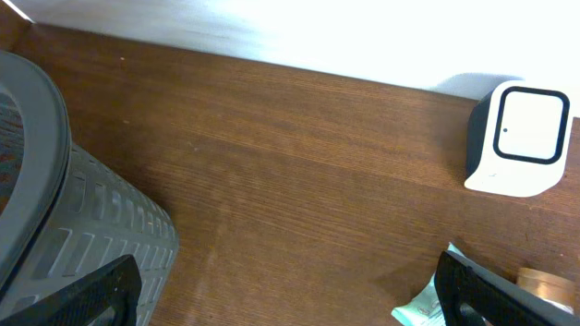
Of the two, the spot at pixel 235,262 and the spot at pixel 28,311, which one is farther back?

It's the spot at pixel 235,262.

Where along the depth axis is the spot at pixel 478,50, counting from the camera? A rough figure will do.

370 millimetres from the camera.

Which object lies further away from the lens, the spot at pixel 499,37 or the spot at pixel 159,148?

The spot at pixel 159,148 is the more distant one.

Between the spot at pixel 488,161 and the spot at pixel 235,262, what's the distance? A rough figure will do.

I'd say 336 millimetres.

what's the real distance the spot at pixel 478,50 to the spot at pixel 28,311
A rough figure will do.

Straight line: 456 millimetres.

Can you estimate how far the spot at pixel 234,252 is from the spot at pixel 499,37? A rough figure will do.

Approximately 417 millimetres.

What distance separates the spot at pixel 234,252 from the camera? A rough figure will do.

Maybe 395 millimetres.

